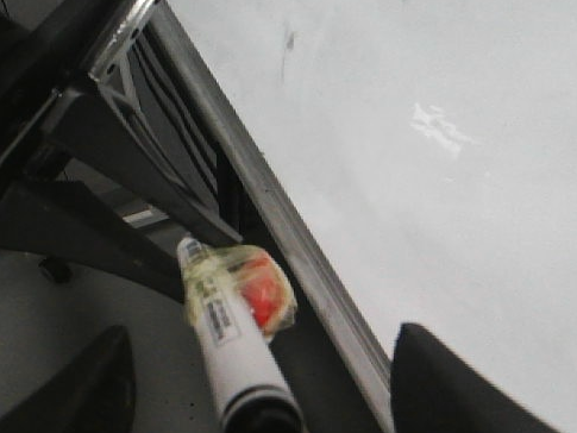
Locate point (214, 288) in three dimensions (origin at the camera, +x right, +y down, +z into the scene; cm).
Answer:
(-1.9, 1.9, 15.3)

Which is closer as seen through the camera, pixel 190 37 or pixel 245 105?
pixel 245 105

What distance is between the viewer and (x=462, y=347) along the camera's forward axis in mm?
244

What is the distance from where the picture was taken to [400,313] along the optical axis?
0.872 feet

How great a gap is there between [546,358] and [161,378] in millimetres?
1029

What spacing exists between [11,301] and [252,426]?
1315mm

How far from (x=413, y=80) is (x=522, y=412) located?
0.224 meters

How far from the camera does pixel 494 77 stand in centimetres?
25.8

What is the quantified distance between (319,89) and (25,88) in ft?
0.599

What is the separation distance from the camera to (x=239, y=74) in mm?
374

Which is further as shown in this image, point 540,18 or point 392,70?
point 392,70

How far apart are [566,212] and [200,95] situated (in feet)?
0.804

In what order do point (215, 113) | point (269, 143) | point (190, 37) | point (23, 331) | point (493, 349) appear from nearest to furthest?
1. point (493, 349)
2. point (269, 143)
3. point (215, 113)
4. point (190, 37)
5. point (23, 331)

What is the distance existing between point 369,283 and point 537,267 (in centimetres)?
7.7

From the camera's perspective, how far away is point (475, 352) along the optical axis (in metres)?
0.240

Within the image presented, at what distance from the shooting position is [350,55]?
0.315 metres

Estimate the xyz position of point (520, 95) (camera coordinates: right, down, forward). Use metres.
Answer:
(0.097, -0.051, 0.249)

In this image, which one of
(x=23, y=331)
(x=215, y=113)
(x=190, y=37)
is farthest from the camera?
(x=23, y=331)

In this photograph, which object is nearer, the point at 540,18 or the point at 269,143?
the point at 540,18

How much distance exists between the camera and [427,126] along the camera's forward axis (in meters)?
0.275

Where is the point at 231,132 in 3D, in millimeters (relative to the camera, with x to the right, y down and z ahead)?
(-36, -53, 365)

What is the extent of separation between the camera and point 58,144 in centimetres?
17.5

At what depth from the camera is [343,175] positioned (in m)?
0.303
